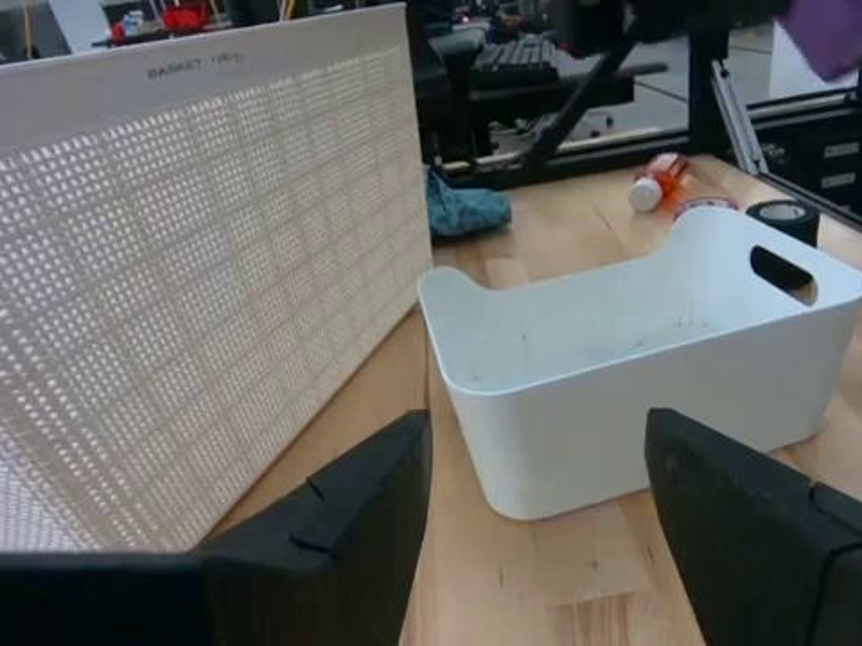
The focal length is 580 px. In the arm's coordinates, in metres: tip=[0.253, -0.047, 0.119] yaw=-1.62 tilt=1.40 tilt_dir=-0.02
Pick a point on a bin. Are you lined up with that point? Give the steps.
Bin: pixel (647, 359)
Going straight down, the gripper lands: below the picture
Gap right in the picture ≈ 0.043 m
Gap up in the picture ≈ 0.113 m
Picture right, in the arm's axes = (cos(yaw), sin(yaw)) = (cos(-1.62), sin(-1.62)) = (-0.049, -0.999)
Picture up, in the arm's axes = (-sin(yaw), cos(yaw)) = (0.999, -0.049)
Move = gap right · picture right + gap up · picture up = 0.043 · (-0.049, -0.999) + 0.113 · (0.999, -0.049) = (0.111, -0.048) m
Target = tip + move = (0.253, -0.047) + (0.111, -0.048) = (0.364, -0.095) m
Distance to move = √(0.111² + (-0.048)²) = 0.121 m
Lined up (within 0.02 m)? 0.121 ≥ 0.02, so no
